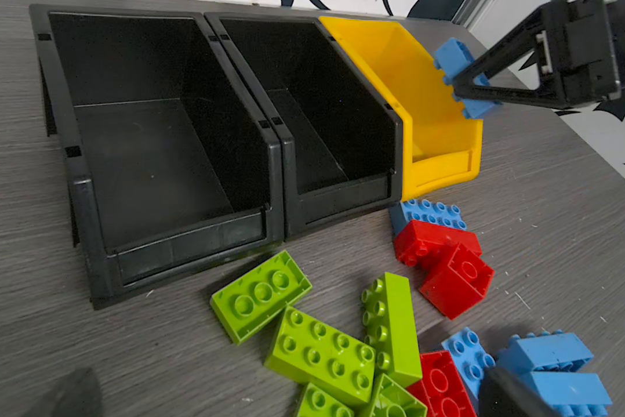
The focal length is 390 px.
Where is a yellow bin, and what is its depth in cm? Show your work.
Pixel: (442, 138)
Edge pixels: (378, 21), (453, 184)
Span in the image = sqrt((453 - 378)^2 + (184 - 21)^2) = 179 px
Real span: about 19.5 cm
Depth = focal length * real span / span in the image = 390 * 19.5 / 179 = 42.5 cm
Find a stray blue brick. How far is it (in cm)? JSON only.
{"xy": [535, 353], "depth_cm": 27.2}
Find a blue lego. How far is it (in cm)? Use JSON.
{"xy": [473, 361], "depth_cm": 27.3}
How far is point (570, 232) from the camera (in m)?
0.445
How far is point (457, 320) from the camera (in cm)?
31.5
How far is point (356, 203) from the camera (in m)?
0.302
